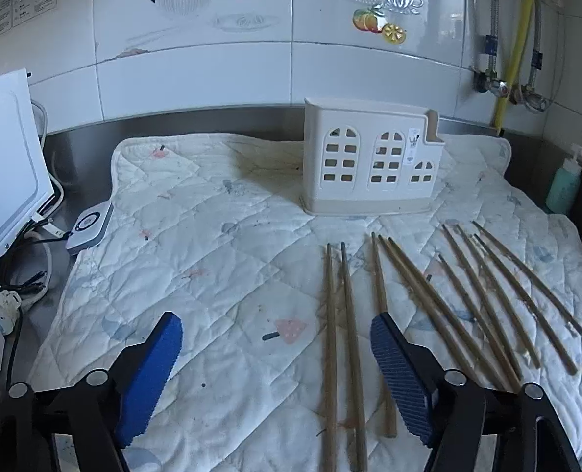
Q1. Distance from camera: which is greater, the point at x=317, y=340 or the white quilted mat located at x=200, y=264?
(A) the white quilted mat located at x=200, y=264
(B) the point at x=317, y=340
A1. A

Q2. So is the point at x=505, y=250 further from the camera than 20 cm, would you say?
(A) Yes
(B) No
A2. A

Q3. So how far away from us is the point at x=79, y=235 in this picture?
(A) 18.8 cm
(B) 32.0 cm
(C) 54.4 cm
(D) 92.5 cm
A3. B

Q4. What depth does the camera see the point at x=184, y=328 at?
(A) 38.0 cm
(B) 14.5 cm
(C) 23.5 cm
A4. C

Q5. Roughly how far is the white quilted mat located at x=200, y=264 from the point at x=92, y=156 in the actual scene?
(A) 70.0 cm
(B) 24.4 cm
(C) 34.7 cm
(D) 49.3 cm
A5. C

